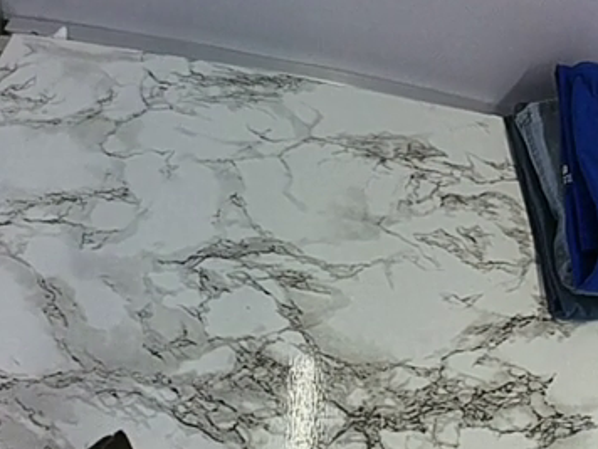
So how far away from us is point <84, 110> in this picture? 46.3 centimetres
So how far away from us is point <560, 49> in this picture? 50.5 centimetres
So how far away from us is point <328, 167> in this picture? 48.1 centimetres
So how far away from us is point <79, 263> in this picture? 39.3 centimetres
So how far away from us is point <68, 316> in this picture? 37.2 centimetres
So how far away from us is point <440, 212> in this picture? 47.8 centimetres
